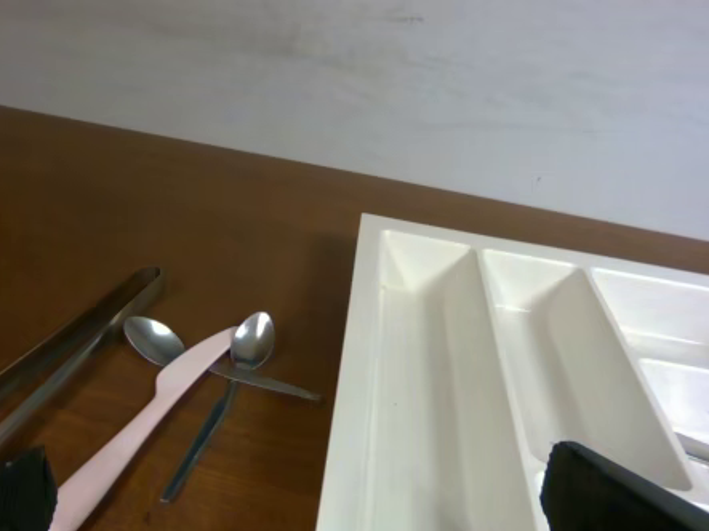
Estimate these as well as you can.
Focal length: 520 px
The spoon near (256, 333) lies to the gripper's left.
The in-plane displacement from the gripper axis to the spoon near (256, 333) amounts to 2.9cm to the left and 9.8cm down.
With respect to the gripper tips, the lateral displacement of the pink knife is 10.6cm to the left.
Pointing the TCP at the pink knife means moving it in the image down.
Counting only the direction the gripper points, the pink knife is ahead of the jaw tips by 11.1cm.
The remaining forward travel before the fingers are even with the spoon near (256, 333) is 21.3cm.
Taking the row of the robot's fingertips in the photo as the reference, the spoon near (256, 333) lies above it.
